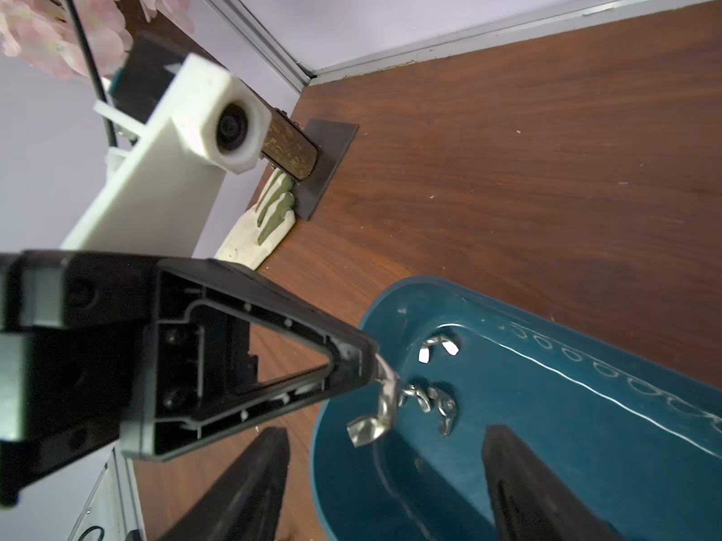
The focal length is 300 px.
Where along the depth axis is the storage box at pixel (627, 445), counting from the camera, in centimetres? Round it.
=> 16 cm.
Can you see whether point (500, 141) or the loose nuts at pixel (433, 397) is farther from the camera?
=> Point (500, 141).
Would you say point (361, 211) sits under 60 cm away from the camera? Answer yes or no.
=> Yes.
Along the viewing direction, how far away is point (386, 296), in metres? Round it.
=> 0.22 m.
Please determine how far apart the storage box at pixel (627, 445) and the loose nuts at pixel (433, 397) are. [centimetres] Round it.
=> 11 cm.
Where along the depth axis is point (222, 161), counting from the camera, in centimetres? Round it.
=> 13 cm.
